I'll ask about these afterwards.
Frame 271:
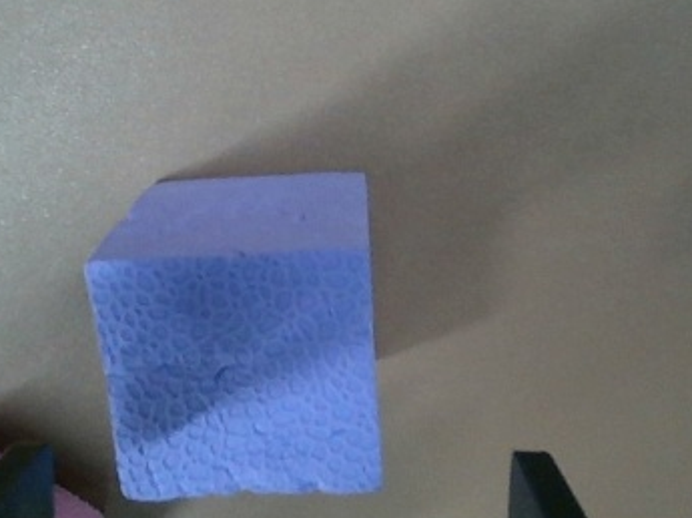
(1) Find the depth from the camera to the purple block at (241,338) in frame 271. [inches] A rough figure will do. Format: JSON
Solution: {"result_in": 6}
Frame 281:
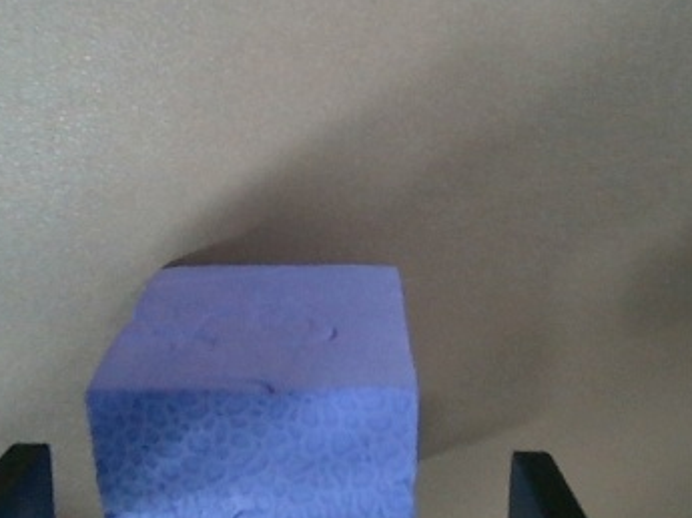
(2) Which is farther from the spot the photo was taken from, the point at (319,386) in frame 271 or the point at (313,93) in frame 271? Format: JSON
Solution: {"result": "point at (313,93) in frame 271"}
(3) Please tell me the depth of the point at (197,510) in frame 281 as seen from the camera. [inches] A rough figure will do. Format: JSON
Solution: {"result_in": 6}
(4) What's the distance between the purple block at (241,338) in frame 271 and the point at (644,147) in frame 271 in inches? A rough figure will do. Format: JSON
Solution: {"result_in": 5}
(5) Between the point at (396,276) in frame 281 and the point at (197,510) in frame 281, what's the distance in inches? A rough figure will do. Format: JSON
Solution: {"result_in": 3}
